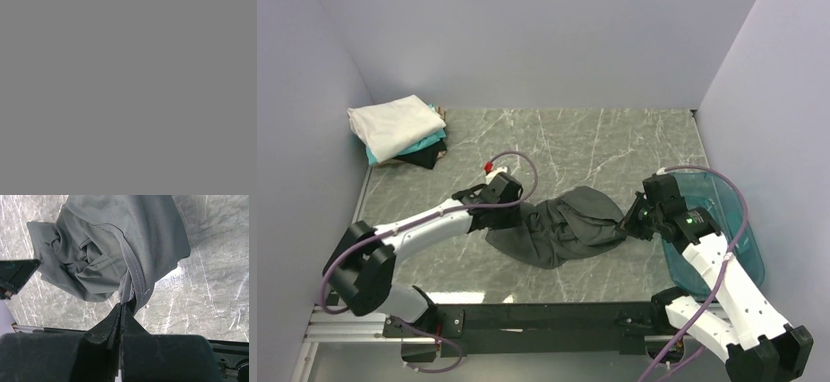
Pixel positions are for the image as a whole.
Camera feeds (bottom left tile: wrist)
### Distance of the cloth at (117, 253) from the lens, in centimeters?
Roughly 27.3 centimeters

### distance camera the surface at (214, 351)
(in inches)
Roughly 10.7 inches

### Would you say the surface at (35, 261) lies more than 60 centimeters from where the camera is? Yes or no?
No

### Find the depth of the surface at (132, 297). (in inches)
Roughly 5.8 inches

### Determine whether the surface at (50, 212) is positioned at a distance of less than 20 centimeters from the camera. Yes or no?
No

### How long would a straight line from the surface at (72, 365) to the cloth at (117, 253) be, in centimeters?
Roughly 25.4 centimeters

